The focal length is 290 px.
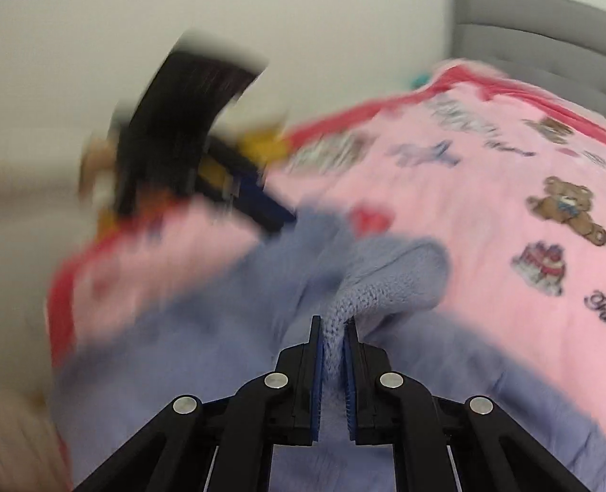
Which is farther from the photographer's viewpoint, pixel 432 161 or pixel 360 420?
pixel 432 161

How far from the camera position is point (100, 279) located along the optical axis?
510 mm

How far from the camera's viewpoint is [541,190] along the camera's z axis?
0.453 m

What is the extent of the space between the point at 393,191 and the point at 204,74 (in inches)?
16.98

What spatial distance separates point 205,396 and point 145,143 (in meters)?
0.258

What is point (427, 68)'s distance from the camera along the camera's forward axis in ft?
4.167

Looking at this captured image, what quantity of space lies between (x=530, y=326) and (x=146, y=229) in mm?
742

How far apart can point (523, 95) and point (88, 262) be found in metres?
1.542

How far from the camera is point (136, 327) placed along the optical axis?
37.2 cm

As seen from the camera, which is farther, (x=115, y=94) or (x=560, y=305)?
(x=115, y=94)

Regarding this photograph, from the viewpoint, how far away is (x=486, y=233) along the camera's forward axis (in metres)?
0.404

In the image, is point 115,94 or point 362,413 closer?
point 362,413

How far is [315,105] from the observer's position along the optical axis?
1.062 metres

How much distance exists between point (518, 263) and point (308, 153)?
21.06 inches

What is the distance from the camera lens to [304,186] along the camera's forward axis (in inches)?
23.28

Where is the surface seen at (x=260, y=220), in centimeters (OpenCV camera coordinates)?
(-3.4, -2.1, 23.0)

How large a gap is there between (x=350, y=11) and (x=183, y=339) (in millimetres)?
1256

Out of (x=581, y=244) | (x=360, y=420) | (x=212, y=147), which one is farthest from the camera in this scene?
(x=581, y=244)

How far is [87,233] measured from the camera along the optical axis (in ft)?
2.098

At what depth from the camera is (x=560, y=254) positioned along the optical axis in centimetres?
33.2

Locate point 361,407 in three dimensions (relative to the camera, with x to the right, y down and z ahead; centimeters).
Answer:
(1.6, 4.6, 7.3)

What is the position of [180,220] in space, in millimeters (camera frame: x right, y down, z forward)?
(-270, -57, 599)

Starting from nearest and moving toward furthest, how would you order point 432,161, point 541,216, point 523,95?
point 541,216 < point 432,161 < point 523,95
